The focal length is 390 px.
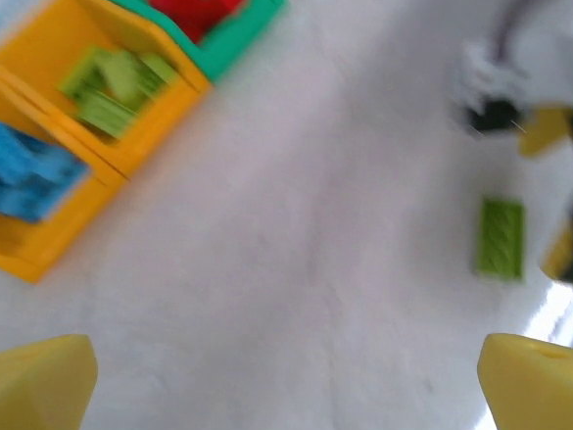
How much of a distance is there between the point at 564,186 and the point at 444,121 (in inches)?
4.31

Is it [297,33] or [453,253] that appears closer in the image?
[453,253]

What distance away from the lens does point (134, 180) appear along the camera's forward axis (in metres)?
0.377

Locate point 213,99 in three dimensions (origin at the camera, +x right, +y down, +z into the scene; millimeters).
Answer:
(-76, -120, 396)

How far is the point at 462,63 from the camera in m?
0.196

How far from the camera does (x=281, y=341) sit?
1.001ft

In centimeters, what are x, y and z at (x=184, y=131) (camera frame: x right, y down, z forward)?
(-10.3, -8.4, 38.8)

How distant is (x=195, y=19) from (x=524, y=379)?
17.22 inches

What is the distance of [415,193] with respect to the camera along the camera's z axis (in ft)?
1.078

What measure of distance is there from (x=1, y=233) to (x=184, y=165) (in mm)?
177

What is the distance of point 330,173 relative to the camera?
1.139ft

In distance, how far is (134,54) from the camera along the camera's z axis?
1.319 feet

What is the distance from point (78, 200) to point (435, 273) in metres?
0.305

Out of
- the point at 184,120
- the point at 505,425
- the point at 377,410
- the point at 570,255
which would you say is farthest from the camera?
the point at 184,120

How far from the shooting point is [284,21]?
0.417m

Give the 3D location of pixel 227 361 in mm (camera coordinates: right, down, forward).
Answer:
(-47, 117, 306)

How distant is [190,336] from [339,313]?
4.87 inches

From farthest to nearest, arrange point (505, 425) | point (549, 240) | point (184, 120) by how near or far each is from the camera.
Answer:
1. point (184, 120)
2. point (549, 240)
3. point (505, 425)

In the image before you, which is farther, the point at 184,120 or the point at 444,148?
the point at 184,120

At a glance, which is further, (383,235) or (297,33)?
(297,33)

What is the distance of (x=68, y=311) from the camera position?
0.342m

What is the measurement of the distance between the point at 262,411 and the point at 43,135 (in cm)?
35.4

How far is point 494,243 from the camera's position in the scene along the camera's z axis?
0.295m
